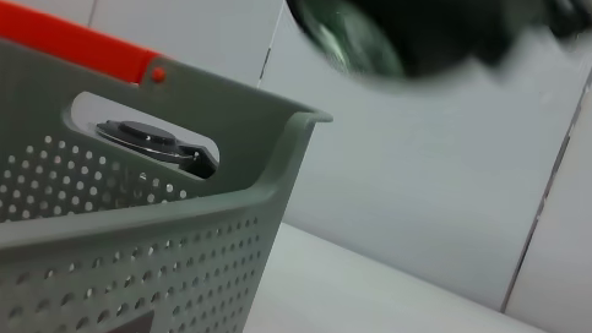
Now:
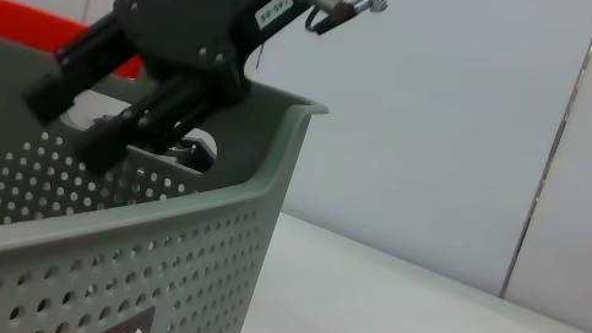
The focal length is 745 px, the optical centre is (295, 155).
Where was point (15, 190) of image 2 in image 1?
[16, 193]
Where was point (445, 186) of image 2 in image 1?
[448, 199]
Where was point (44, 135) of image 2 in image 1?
[48, 138]
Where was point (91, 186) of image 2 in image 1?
[93, 191]
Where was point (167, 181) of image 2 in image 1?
[169, 187]
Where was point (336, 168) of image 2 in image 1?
[338, 179]
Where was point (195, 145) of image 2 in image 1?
[198, 152]
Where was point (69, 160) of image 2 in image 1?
[71, 165]
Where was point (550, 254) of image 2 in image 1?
[553, 269]
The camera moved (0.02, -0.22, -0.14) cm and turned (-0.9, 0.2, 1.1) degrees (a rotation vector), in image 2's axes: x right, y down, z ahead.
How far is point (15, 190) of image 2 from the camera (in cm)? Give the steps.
In image 1: (16, 193)
Lens distortion: small
Corrected for the turn = (16, 193) rotated by (0.9, -0.2, -1.1) degrees = (14, 187)
Shift in y = 187 − 190 = -3 px, too small to triangulate
Depth ≈ 47.8 cm
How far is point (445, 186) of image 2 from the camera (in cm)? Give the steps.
In image 1: (448, 199)
Lens distortion: small
Corrected for the turn = (448, 199) rotated by (0.9, -0.2, -1.1) degrees = (446, 184)
Shift in y = 184 − 186 = -2 px, too small to triangulate
Depth ≈ 88.7 cm
